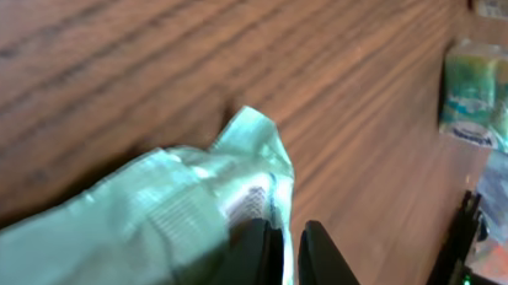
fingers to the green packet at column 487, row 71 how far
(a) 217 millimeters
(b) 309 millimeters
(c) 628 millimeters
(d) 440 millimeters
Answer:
a
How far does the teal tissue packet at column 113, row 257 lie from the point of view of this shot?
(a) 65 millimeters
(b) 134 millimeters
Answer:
a
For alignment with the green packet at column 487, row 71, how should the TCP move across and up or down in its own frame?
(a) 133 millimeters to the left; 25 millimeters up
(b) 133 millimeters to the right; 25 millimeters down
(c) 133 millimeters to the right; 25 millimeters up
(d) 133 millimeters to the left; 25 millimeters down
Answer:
b
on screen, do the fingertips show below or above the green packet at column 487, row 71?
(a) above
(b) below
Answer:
b
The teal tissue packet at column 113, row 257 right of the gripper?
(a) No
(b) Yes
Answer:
a
